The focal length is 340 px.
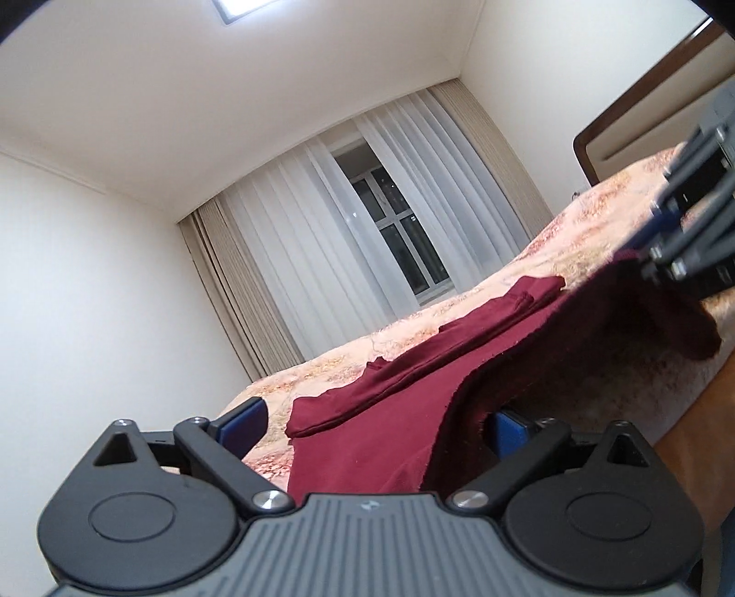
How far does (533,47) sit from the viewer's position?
1581mm

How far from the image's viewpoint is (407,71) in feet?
8.386

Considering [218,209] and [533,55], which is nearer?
[533,55]

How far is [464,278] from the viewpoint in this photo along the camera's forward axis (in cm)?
290.2

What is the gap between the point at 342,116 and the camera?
274.8 cm

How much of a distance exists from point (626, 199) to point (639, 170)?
159 millimetres

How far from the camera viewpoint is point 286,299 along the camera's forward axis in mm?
2971

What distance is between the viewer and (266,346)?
2.938 metres

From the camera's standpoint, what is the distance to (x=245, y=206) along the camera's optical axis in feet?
9.703

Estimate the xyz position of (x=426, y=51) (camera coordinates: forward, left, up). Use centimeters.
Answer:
(235.8, -50.5, 240.6)

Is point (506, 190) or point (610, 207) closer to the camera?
point (610, 207)

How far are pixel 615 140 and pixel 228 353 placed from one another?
3249 millimetres

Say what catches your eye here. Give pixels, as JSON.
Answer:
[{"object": "dark wooden headboard", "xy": [643, 96]}]

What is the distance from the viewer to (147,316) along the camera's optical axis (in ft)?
6.246

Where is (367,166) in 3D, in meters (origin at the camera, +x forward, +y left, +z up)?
(3.510, 0.037, 1.670)

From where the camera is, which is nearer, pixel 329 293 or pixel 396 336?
pixel 396 336

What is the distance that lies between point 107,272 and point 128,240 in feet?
1.505

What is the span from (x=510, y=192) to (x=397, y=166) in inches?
42.52
